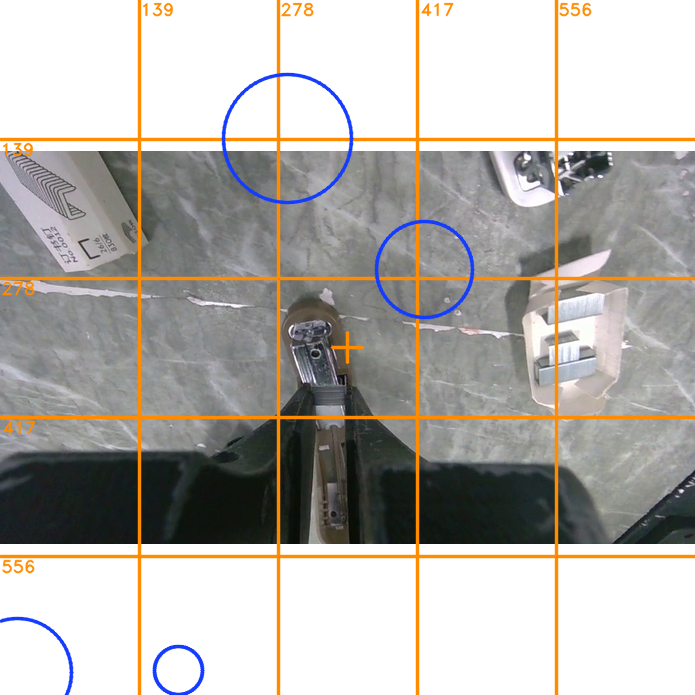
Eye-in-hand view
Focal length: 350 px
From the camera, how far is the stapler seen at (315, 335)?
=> 15.3 cm.
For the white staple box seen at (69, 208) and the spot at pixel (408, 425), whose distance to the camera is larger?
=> The spot at pixel (408, 425).
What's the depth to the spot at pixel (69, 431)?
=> 20.9 cm.
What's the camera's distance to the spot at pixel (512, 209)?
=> 13.8 cm.
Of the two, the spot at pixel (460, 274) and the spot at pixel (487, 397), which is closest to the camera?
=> The spot at pixel (460, 274).
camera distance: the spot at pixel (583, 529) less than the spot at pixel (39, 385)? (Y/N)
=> Y.
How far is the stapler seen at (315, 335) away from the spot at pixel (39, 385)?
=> 15.8 cm.
